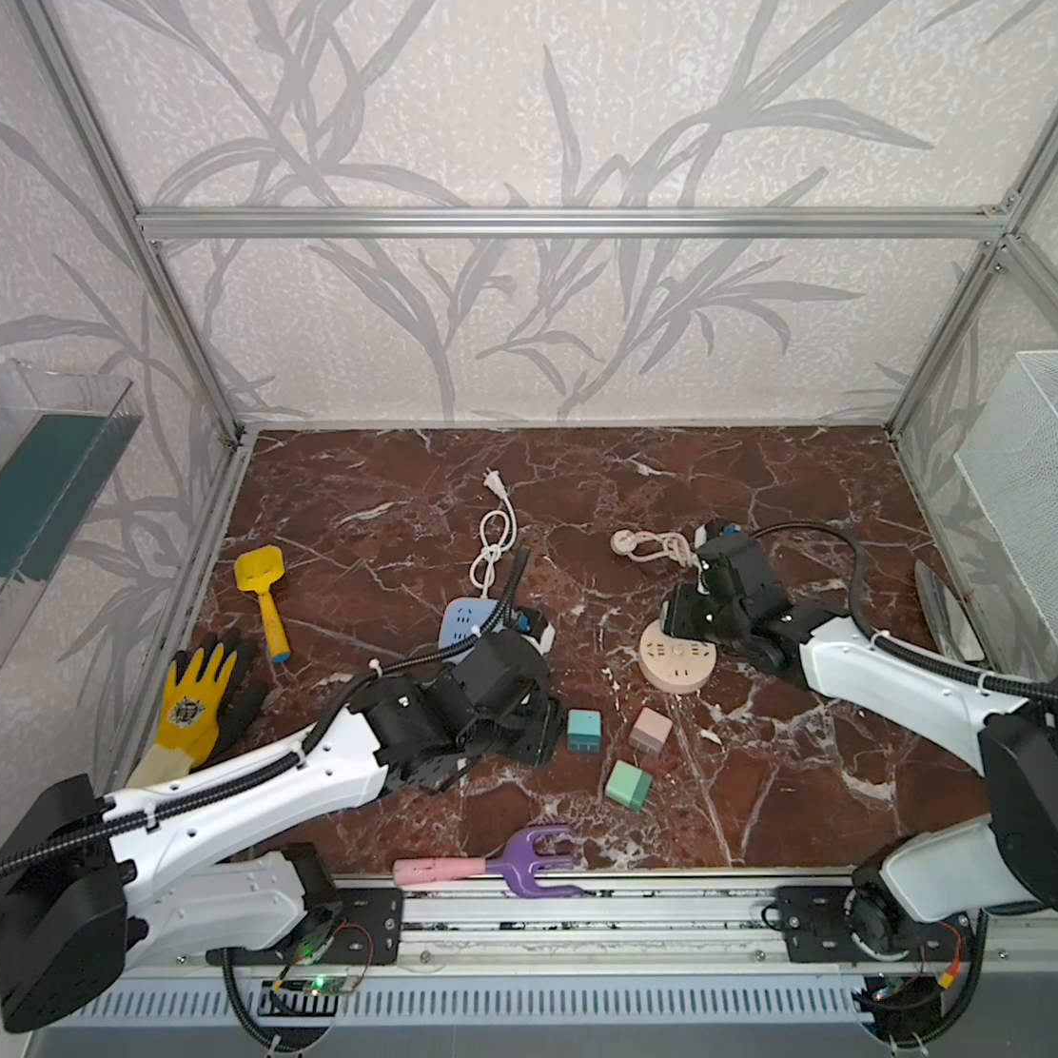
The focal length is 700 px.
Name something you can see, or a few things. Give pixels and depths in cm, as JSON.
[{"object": "purple pink toy rake", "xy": [521, 861], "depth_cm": 78.6}, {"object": "white power cord with plug", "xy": [498, 529], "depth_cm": 109.7}, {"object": "yellow toy shovel", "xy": [255, 571], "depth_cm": 102.6}, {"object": "green sponge in bin", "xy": [28, 518], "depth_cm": 64.1}]
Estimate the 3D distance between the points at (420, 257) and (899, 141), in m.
0.66
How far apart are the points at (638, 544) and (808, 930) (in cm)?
51.4
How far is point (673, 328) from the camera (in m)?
1.14
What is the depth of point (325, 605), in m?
1.01
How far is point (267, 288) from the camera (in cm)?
106.6
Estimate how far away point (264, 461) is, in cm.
119.3
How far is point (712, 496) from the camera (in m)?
1.15
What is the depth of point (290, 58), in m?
0.83
